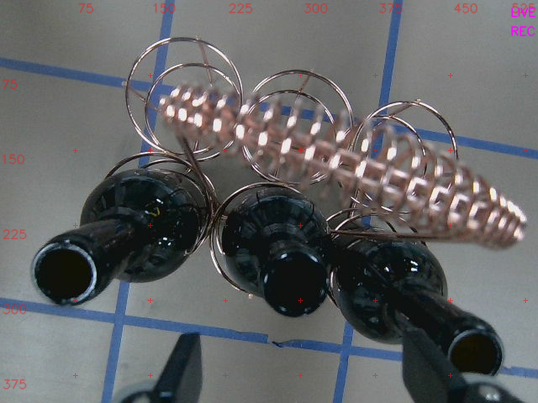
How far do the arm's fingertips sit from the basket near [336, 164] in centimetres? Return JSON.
{"value_cm": 9.7}
